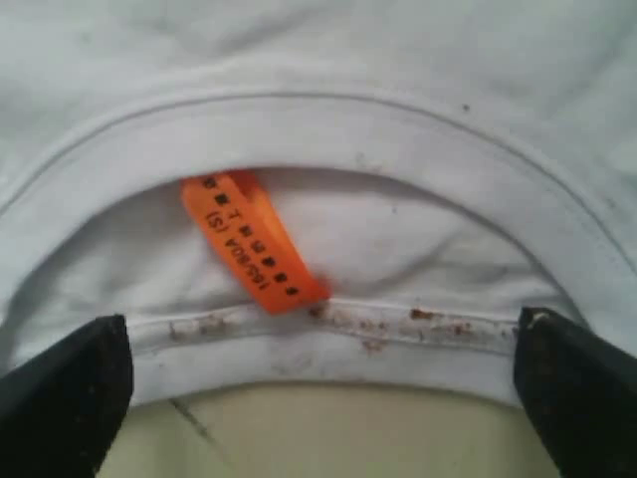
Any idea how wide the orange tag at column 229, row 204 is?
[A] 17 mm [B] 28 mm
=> A
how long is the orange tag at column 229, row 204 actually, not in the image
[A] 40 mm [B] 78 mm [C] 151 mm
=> A
